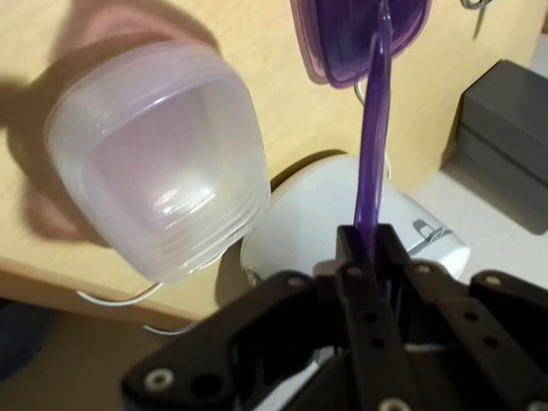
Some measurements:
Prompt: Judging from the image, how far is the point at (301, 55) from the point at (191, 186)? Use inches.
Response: 7.4 inches

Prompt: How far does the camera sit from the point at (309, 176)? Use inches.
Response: 22.8 inches

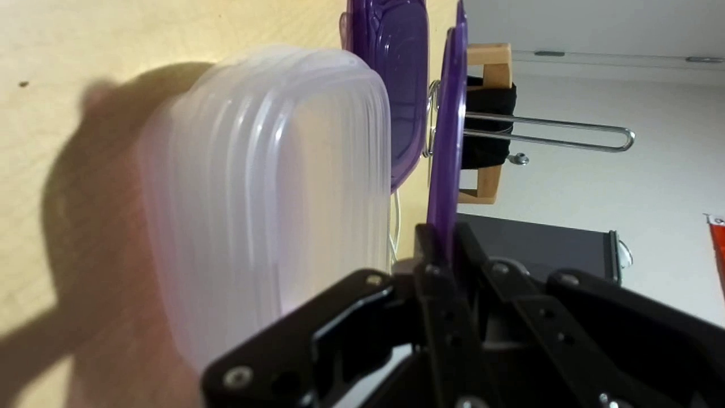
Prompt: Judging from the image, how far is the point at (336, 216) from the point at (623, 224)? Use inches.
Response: 52.4 inches

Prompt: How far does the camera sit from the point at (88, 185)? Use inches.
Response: 7.4 inches

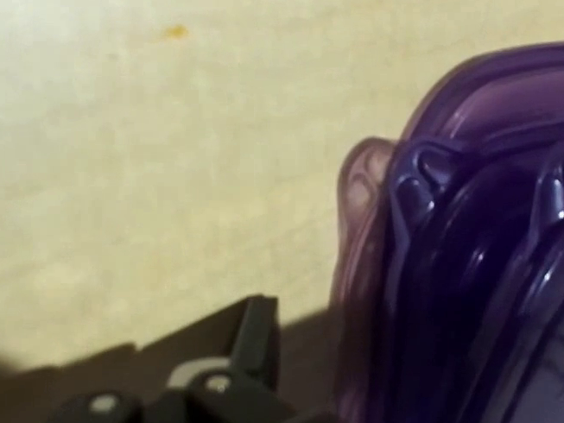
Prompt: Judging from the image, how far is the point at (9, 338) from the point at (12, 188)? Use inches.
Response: 1.1 inches

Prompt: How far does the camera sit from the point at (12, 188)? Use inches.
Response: 4.5 inches

